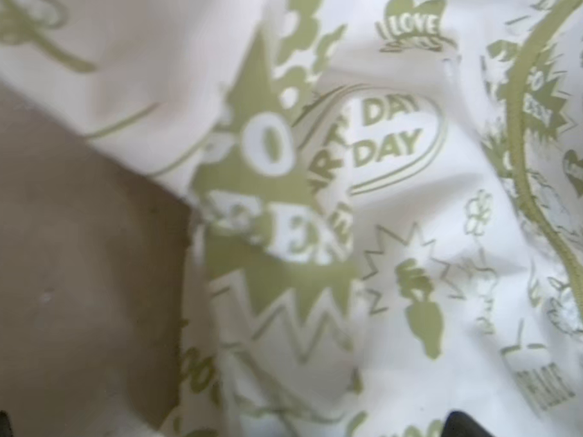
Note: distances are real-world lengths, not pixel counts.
The point at (465, 422) lies at a distance from the point at (134, 302) of about 81 mm.
In the depth comparison of the point at (134, 302) and the point at (528, 94), the closer one is the point at (134, 302).
From the viewpoint of this photo, the point at (554, 183) is 253 mm away.
Along the camera's viewing axis, the point at (449, 222) is 140 mm out.
The point at (481, 126) sits 210 mm from the camera.
